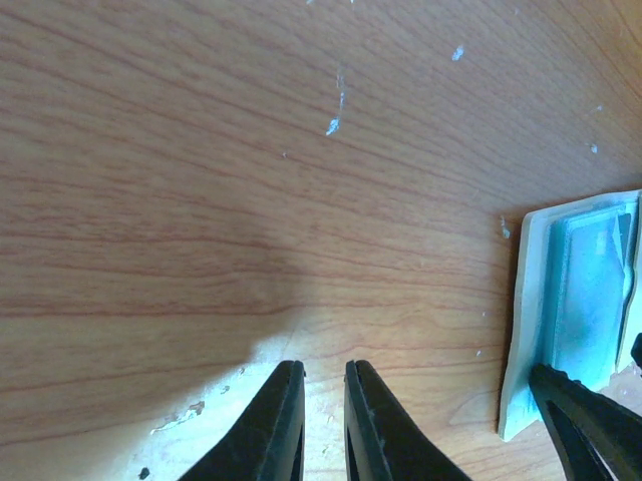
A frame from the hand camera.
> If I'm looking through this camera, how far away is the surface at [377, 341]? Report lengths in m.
0.127 m
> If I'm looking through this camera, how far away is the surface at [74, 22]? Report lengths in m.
0.071 m
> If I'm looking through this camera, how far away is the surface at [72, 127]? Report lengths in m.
0.074 m
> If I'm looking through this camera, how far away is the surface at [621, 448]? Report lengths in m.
0.117 m
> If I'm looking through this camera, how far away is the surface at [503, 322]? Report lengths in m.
0.165 m
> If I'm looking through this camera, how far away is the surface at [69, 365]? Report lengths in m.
0.080 m
